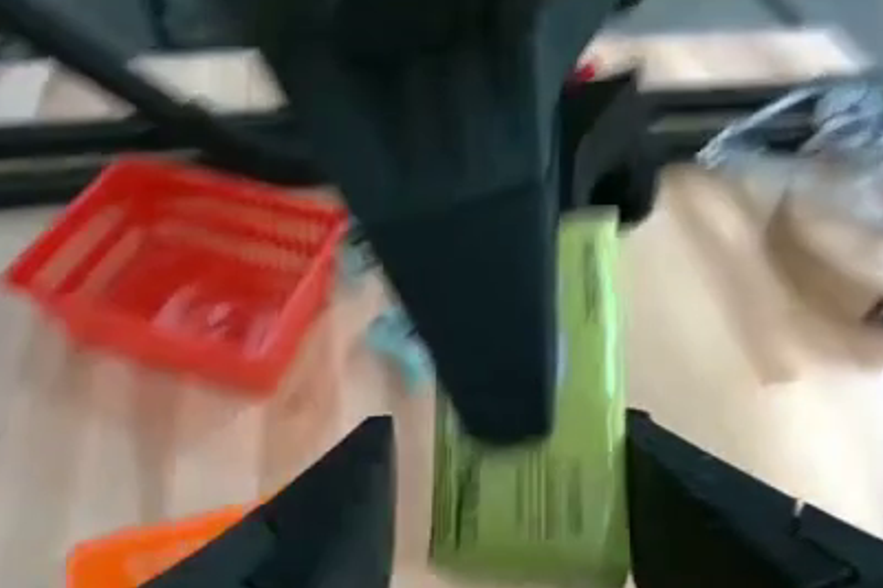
Which direction and how far sideways to align the fingertips with the orange bin at (x=177, y=267)? 7.2 inches to the left.
What's the fingertip-to-target distance if the target is the green staple box at (x=529, y=498)? 0.5 inches.
Does the TCP fall short of the orange bin at (x=177, y=267) after 9.2 inches along its heading? True or false? True.
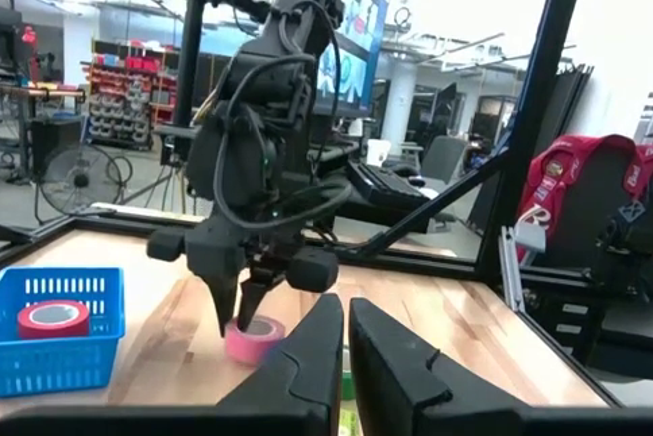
Which direction and how far sideways to align the fingertips with the pink roll at (x=250, y=344)? 2.8 inches to the left.
What's the fingertip-to-target distance if the target is the red tape roll at (x=51, y=317)? 16.8 inches.
Does the TCP fall short of the pink roll at (x=250, y=344) after 30 inches along its heading? True or false? False.
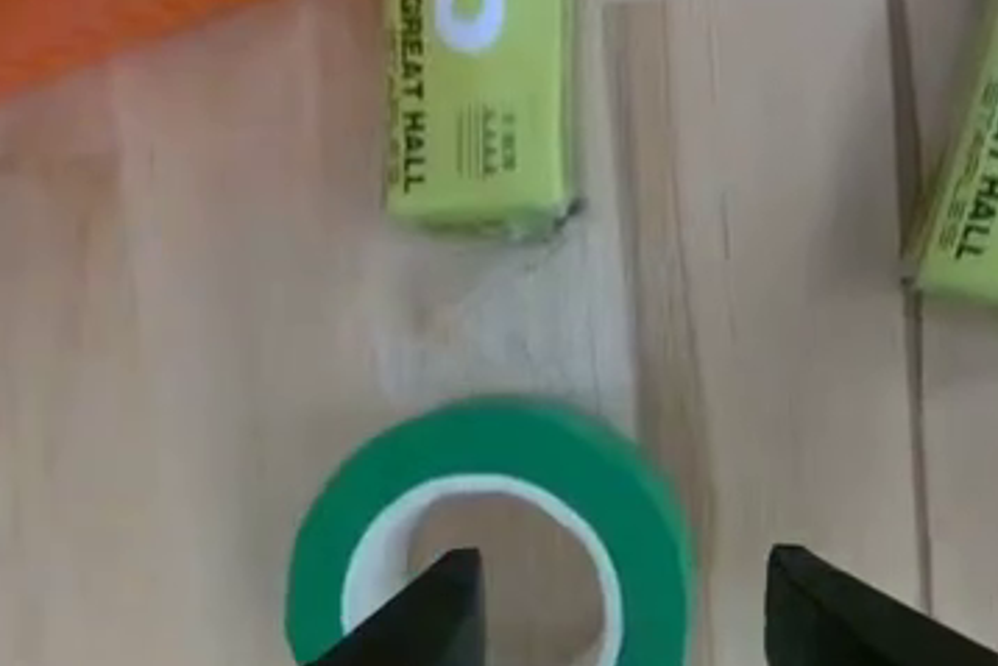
Which direction and how far sideways to align the fingertips with the green tape roll at (x=528, y=450)? 0.6 inches to the left.
Does the TCP fall short of the green tape roll at (x=528, y=450) after 2 inches along its heading? True or false? False.
